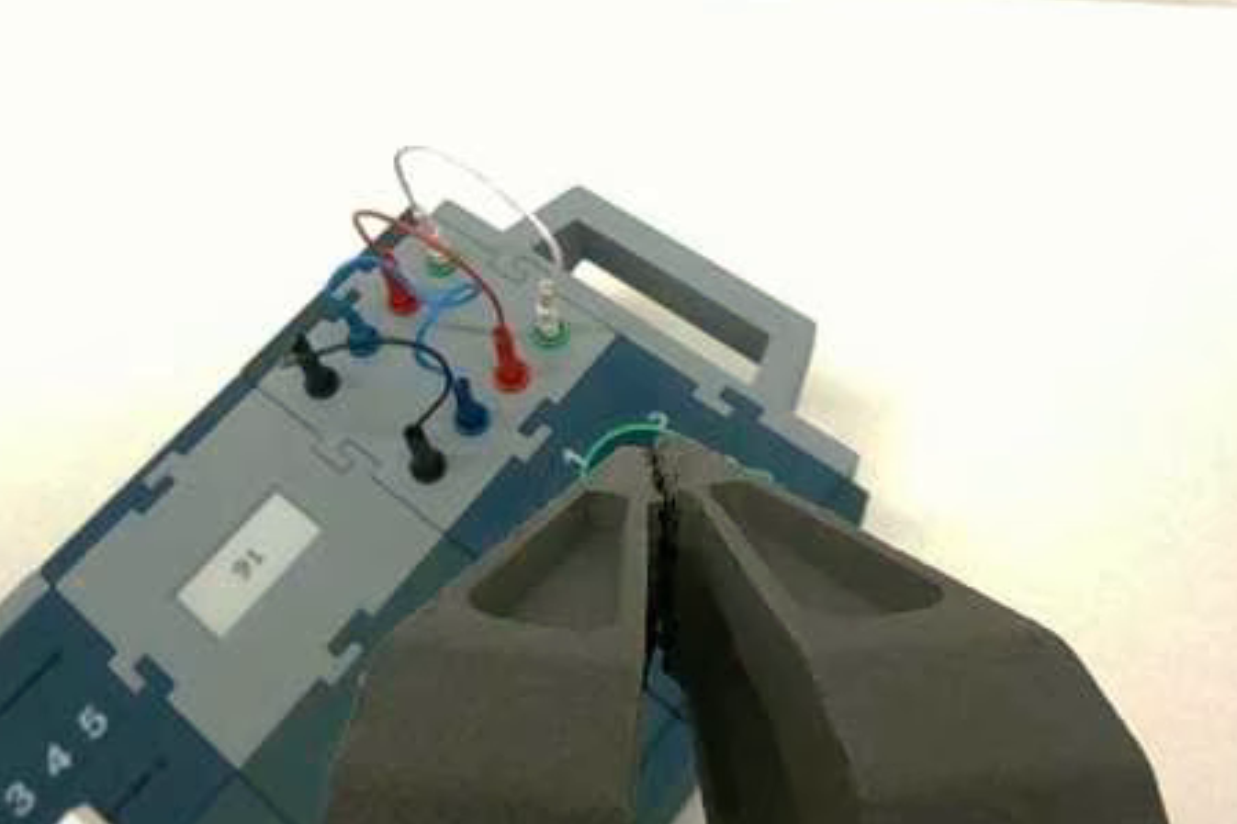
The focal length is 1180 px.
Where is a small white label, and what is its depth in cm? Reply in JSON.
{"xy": [271, 538], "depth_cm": 42.3}
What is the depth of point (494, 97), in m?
0.64
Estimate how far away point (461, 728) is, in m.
0.07
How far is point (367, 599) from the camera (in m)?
0.41
